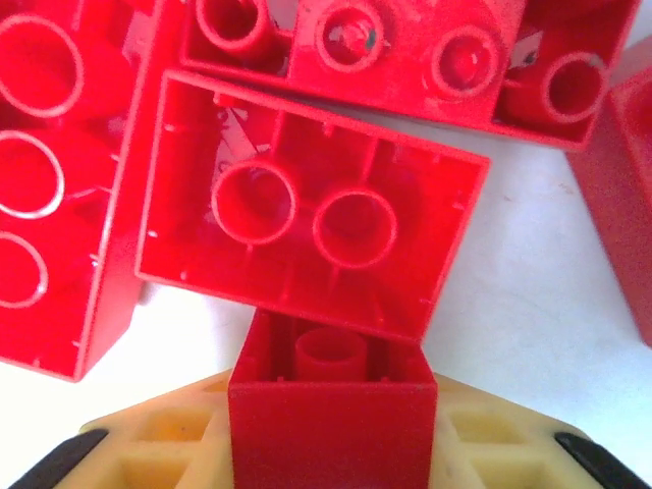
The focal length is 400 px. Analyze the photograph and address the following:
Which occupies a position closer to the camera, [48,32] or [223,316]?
[48,32]

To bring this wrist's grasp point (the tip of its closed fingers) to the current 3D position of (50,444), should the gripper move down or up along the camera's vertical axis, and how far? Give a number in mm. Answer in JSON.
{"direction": "down", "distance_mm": 17}

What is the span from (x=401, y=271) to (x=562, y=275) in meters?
0.044

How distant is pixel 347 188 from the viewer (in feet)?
0.200

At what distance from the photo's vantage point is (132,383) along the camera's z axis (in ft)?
0.314

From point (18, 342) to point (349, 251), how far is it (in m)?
0.058

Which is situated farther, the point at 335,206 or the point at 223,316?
the point at 223,316

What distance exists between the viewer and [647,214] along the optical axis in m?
0.068

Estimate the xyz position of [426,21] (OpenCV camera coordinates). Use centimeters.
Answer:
(1.5, -3.2, 5.6)

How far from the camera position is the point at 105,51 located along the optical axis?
0.062 m

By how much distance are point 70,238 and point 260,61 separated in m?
0.043

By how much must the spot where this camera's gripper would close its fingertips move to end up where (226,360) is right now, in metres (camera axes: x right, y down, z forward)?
(-0.024, -0.006, 0.000)

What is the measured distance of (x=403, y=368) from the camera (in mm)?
66

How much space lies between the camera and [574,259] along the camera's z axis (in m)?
0.087

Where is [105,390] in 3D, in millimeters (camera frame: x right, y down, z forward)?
(-53, 35, 96)

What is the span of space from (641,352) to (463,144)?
0.223 feet

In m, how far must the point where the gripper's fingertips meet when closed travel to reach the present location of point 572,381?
0.059

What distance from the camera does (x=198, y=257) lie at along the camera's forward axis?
6.8 cm

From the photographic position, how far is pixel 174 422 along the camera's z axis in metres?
0.070

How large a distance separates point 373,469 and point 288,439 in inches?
0.55

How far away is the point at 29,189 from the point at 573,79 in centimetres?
8.6

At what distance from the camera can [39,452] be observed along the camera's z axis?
0.102 meters

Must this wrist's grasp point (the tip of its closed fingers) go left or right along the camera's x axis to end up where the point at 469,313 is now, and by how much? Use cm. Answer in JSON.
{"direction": "right", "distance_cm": 3.2}

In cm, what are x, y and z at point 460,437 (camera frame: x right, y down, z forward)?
(2.4, 3.4, 7.0)
